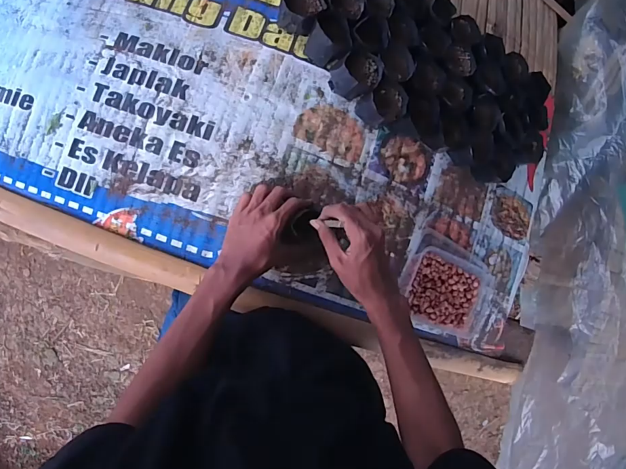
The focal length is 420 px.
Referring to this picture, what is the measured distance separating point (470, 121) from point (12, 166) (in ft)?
2.342

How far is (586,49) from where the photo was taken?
74.5 cm

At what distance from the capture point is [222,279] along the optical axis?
50.3 centimetres

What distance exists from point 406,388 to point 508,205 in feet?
1.476

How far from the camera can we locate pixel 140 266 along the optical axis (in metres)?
0.551

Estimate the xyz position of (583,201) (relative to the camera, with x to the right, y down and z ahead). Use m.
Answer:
(0.732, -0.081, 0.941)

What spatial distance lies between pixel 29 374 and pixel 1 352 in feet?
0.436

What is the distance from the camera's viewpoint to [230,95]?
0.580 meters

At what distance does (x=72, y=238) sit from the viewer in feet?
1.745

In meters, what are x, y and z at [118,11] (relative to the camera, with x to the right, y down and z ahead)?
(-0.288, -0.349, 0.524)

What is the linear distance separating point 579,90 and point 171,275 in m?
0.977

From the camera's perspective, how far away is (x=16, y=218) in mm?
500

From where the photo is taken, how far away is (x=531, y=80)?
67.5cm

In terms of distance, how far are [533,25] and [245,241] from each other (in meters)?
0.809

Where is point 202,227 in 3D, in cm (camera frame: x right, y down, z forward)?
(-15.6, -1.0, 57.5)

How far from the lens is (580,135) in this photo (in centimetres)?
86.7

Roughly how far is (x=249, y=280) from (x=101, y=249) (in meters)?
0.222

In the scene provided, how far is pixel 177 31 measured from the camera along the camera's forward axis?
55.4 centimetres
